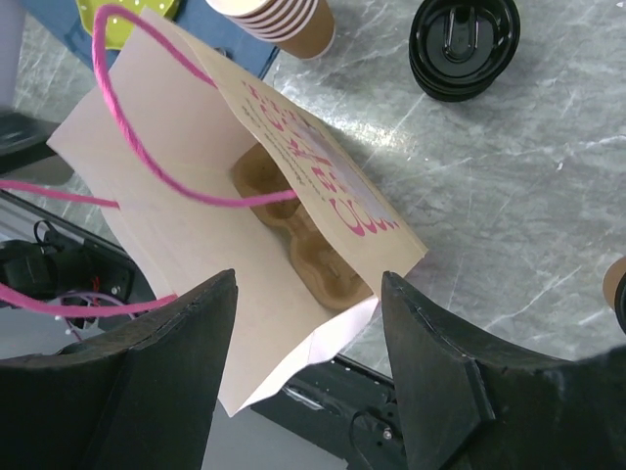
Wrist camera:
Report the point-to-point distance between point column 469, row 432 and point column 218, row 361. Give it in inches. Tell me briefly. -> Around 3.4in, point to point.
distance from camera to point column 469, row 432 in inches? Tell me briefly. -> 2.4in, roughly.
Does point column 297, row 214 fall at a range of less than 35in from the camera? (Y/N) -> Y
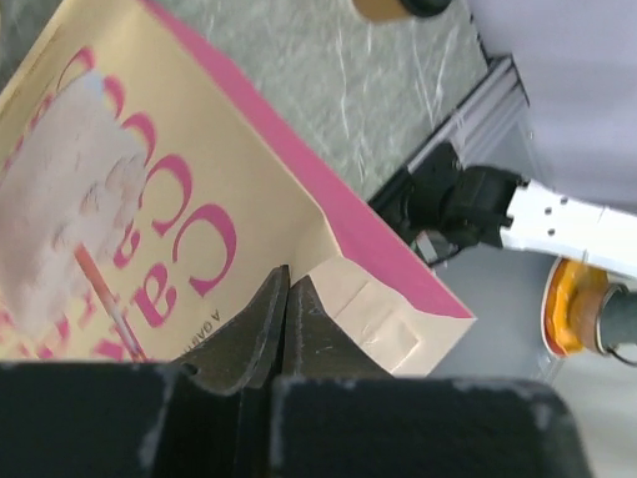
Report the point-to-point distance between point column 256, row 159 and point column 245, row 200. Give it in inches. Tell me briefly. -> Around 0.6in, point to point.
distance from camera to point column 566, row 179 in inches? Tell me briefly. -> 32.2in, roughly.
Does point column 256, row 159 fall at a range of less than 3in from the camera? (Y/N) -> N
